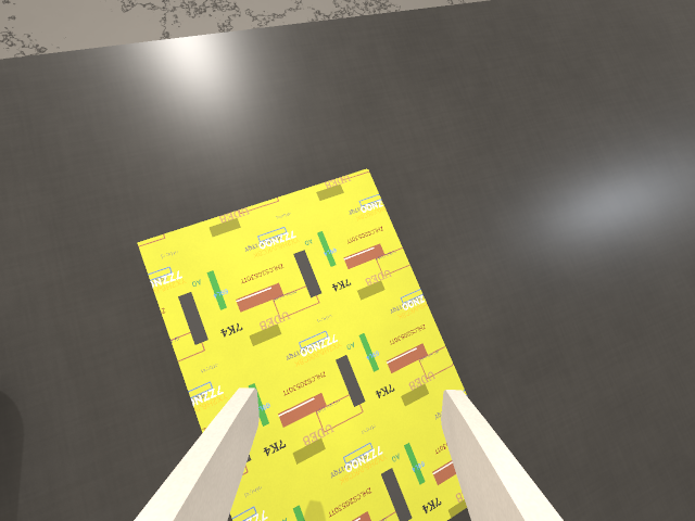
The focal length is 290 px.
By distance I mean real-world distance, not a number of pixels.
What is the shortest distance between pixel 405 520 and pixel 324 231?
149mm

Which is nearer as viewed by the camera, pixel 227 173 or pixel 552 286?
pixel 227 173

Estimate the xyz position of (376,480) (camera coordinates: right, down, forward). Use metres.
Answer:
(0.014, 0.108, 0.140)

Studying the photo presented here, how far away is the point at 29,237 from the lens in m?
0.163

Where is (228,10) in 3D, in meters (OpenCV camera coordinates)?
(-0.509, -1.071, 1.225)

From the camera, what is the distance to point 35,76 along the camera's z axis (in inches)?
7.01

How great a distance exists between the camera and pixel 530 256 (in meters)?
0.214

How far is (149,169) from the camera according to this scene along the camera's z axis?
180mm

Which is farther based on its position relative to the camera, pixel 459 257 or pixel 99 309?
pixel 459 257

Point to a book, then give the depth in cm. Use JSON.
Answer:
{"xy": [314, 354], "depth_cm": 14.5}

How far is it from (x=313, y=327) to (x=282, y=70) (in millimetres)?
184

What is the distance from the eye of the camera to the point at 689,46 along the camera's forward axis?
0.929ft

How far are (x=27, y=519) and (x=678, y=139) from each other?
1.739 feet

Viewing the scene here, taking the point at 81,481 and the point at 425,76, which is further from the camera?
the point at 425,76

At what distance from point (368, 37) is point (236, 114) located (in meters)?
0.122

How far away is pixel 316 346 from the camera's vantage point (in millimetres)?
146

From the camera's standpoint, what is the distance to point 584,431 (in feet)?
0.650

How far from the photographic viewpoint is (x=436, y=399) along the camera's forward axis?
0.496 ft
